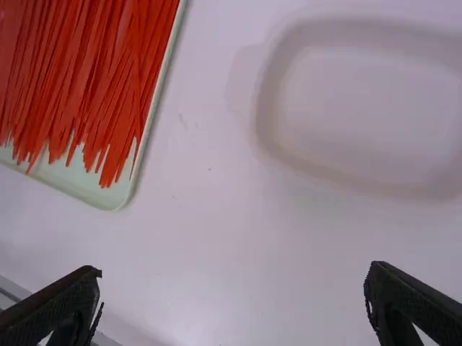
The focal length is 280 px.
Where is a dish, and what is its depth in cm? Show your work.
Position in the image: (361, 115)
Edges: (356, 187), (366, 19)
Span in pixels = √((366 − 356)² + (187 − 19)²) = 168 px
Actual span ≈ 15.1 cm
Depth = focal length × actual span / span in pixels = 280 × 15.1 / 168 = 25.2 cm
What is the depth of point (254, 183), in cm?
28.8
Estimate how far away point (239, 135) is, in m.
0.289
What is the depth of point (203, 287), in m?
0.309
